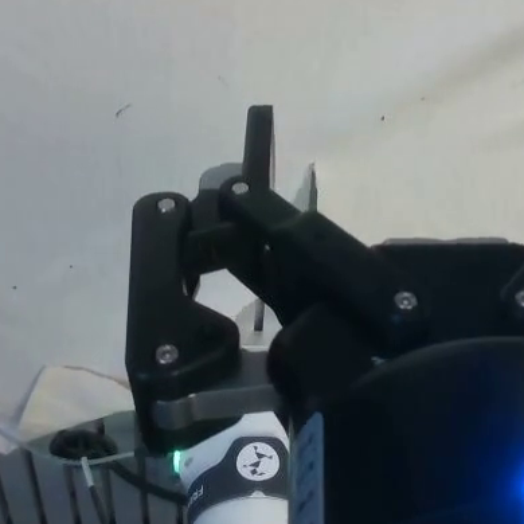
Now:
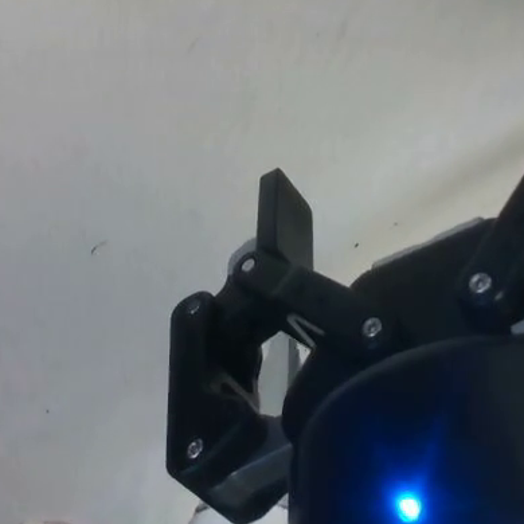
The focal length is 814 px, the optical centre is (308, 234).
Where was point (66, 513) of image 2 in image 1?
[86, 360]
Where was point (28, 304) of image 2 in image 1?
[52, 163]
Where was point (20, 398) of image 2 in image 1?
[43, 253]
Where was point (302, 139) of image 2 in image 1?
[337, 7]
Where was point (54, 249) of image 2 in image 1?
[79, 110]
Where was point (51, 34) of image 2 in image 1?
out of view
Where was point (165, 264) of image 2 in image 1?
[191, 129]
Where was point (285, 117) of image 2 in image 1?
out of view
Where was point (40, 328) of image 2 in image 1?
[64, 187]
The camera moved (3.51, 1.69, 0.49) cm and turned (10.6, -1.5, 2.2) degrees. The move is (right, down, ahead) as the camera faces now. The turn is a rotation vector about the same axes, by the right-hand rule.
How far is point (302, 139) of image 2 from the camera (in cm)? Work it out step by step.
Match in image 1: (337, 7)
Lens distortion: small
Corrected for the turn = (337, 7) rotated by (-10.6, 1.5, -2.2) degrees = (351, 162)
Parallax in x = 351 - 302 = 49 px
Pixels from centre = 351 - 308 = 43 px
Depth = (focal length × move right - pixels from centre × move ahead) / parallax = (814 × 3.51 - 43 × 0.49) / 49 = (2857.14 - 21.07) / 49 = 2836.07 / 49 = 57.9 cm
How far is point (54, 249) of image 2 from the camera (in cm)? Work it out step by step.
Match in image 1: (79, 110)
Lens distortion: small
Corrected for the turn = (79, 110) rotated by (-10.6, 1.5, -2.2) degrees = (102, 270)
Parallax in x = 102 - 54 = 48 px
Pixels from centre = 102 - 308 = -206 px
Depth = (focal length × move right - pixels from centre × move ahead) / parallax = (814 × 3.51 - (-206) × 0.49) / 48 = (2857.14 - (-100.94)) / 48 = 2958.08 / 48 = 61.6 cm
